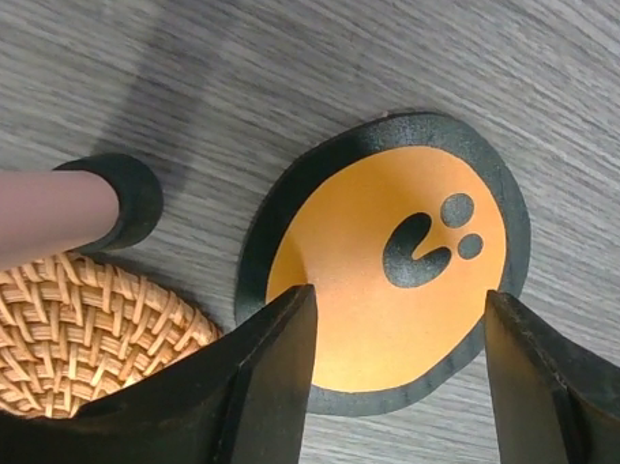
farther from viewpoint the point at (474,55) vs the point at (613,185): the point at (613,185)
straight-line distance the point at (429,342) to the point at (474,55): 83 mm
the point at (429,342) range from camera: 172 mm
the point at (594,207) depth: 166 mm
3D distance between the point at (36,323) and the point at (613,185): 158 mm
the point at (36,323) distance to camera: 146 mm
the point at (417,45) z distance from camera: 138 mm
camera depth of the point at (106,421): 65 mm
